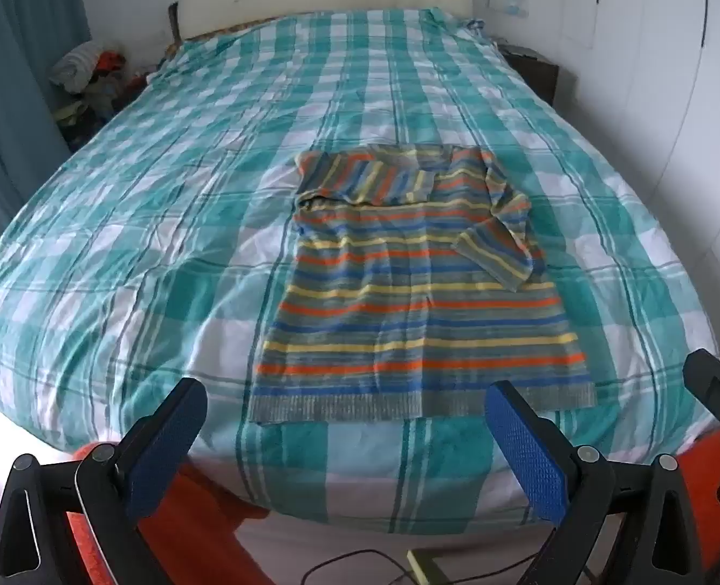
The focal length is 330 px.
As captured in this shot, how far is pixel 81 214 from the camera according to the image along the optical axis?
557 mm

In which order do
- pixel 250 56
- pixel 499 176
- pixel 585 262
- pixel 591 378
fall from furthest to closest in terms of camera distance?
pixel 250 56 → pixel 499 176 → pixel 585 262 → pixel 591 378

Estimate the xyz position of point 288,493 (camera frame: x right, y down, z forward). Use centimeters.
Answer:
(-7.4, 21.8, 30.7)

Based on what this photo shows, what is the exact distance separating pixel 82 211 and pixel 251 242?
1.728ft

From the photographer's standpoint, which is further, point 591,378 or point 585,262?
point 585,262

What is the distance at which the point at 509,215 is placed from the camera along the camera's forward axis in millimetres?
434

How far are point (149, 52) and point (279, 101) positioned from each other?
156.7 cm

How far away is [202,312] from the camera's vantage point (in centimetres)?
38.3

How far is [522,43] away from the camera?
1380mm

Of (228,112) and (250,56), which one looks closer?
(228,112)

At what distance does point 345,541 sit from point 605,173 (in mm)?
948

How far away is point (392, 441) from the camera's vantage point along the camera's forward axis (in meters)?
0.301

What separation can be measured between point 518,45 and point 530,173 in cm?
163.5

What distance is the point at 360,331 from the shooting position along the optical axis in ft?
1.172

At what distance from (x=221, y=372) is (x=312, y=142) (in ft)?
1.625

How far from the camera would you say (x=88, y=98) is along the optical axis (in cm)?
130.6

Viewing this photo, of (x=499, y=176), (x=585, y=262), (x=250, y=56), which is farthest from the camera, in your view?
(x=250, y=56)

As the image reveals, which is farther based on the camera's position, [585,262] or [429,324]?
[585,262]

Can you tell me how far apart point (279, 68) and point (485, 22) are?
1260 millimetres

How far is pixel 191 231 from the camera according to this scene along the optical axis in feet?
1.555

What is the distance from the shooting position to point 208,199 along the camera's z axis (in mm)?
524

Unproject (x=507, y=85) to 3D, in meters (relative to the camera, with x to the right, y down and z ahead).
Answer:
(0.485, -0.658, 0.842)

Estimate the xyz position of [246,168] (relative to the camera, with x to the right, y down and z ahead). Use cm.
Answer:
(-21.5, -23.8, 57.9)
